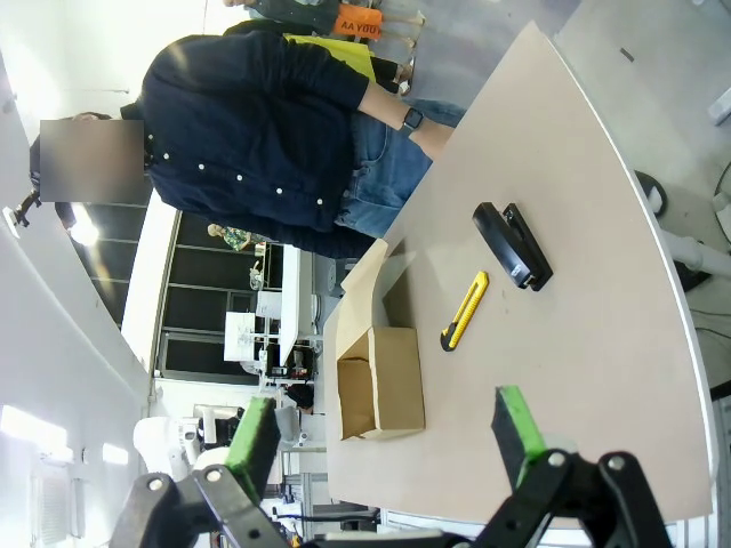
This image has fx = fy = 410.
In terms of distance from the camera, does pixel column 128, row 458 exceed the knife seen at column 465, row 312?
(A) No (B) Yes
B
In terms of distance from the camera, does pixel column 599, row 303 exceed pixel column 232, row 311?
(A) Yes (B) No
B
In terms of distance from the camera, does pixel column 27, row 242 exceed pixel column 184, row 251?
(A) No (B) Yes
A
